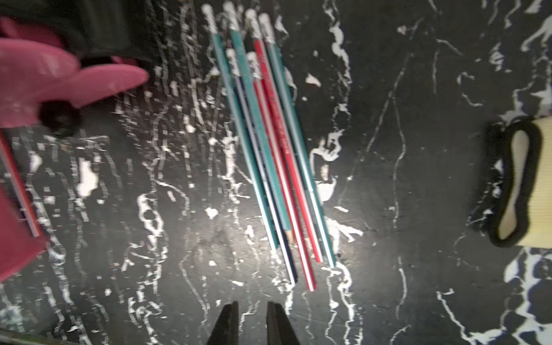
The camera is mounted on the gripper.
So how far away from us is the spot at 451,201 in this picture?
~174mm.
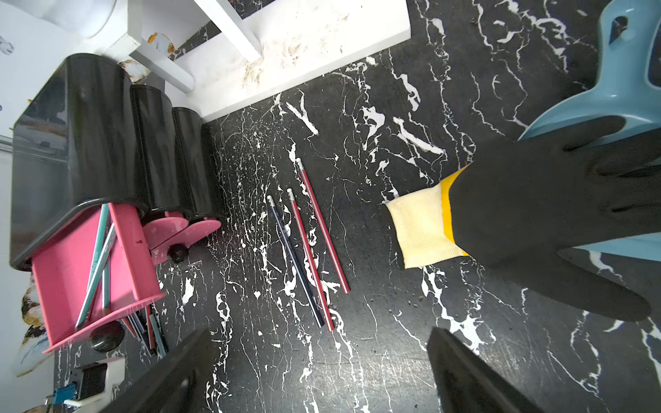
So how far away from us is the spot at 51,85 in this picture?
~287mm.
